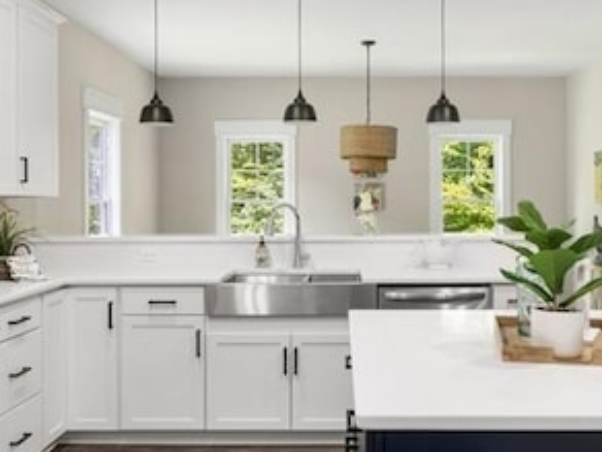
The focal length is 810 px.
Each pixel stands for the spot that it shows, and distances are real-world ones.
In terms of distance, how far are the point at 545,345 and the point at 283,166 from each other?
21.9 feet

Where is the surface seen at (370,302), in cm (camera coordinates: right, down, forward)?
(36, 39, 412)

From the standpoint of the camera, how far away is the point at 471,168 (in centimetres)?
852

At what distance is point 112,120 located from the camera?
6.88 metres

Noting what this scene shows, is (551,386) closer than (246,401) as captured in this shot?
Yes

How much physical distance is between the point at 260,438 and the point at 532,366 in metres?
2.59

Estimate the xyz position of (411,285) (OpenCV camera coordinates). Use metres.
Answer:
(0.57, 0.31, 4.14)

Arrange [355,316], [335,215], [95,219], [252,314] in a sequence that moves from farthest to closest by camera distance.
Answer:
1. [335,215]
2. [95,219]
3. [252,314]
4. [355,316]

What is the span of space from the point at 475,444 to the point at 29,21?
11.7ft

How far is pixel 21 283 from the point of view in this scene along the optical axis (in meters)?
3.99

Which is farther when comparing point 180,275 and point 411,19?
point 411,19

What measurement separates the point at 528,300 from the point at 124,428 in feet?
8.93

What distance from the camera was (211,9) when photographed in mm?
5455

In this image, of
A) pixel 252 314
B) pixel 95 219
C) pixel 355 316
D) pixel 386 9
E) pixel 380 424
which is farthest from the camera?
pixel 95 219

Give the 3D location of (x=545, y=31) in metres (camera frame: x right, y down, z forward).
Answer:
(1.90, -1.51, 6.16)

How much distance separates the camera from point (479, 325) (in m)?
2.52

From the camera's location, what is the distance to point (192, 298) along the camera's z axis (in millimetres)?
4181

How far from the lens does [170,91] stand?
8.51 meters

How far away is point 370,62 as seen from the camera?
297 inches

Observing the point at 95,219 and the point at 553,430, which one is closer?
the point at 553,430

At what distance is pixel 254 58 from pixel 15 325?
4.34 metres

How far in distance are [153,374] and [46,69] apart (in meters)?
1.76

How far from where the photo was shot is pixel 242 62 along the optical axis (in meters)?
7.57
